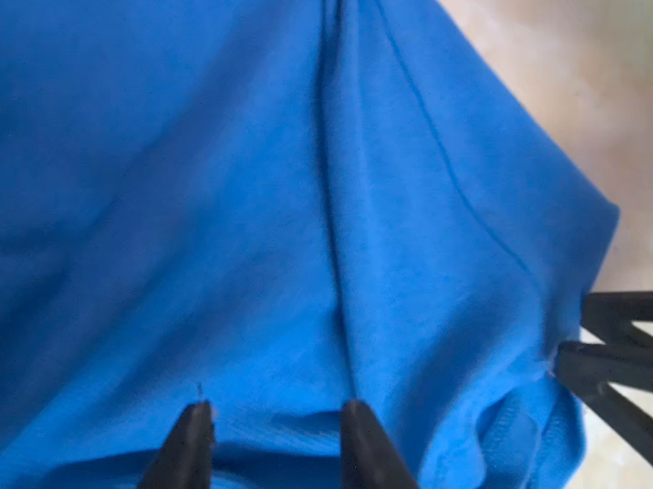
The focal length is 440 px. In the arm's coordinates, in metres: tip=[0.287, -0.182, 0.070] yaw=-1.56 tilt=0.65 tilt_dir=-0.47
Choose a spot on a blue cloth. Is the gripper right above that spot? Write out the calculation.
Blue cloth: at (86, 144)
Going straight down, the gripper lands at: (211, 358)
Error right in the image ≈ -0.041 m
Error up in the image ≈ 0.065 m
Image right, in the arm's axes = (cos(yaw), sin(yaw)) = (cos(-1.56), sin(-1.56)) = (0.011, -1.000)
Image up, in the arm's axes = (-sin(yaw), cos(yaw)) = (1.000, 0.011)
Move = error right · image right + error up · image up = -0.041 · (0.011, -1.000) + 0.065 · (1.000, 0.011) = (0.065, 0.042) m
Target = tip + move = (0.287, -0.182) + (0.065, 0.042) = (0.352, -0.140) m
Distance to move = √(0.065² + 0.042²) = 0.077 m
Lined up (within 0.02 m)? 0.077 ≥ 0.02, so no
